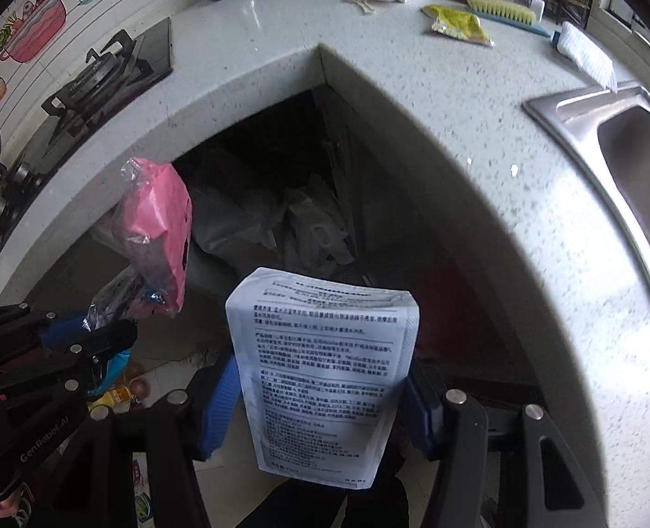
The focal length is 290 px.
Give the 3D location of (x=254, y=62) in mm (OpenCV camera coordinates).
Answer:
(-61, -180, 195)

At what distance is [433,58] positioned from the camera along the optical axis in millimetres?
166

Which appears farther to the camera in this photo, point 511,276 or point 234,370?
point 511,276

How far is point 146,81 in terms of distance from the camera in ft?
0.737

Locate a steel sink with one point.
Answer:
[638, 161]

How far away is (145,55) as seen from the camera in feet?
0.867

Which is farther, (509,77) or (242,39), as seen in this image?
(242,39)

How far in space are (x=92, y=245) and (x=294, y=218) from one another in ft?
1.487

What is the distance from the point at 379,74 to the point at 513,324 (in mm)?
189

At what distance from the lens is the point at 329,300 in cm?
9.1

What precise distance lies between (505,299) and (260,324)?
13.8 centimetres

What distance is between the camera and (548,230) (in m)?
0.110

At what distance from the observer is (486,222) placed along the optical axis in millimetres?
129

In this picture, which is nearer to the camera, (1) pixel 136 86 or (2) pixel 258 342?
(2) pixel 258 342

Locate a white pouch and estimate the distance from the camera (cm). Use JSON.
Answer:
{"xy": [324, 360], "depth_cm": 8.6}

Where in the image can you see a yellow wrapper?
(458, 25)

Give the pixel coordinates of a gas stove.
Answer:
(97,78)

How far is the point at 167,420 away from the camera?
5.9cm

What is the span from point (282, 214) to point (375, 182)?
314mm

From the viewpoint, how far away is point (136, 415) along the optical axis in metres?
0.063

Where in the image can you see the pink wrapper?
(157, 230)

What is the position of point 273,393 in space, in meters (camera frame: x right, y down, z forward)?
(-0.019, 0.047, 0.092)

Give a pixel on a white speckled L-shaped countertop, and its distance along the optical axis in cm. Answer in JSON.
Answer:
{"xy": [407, 115], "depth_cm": 15.0}
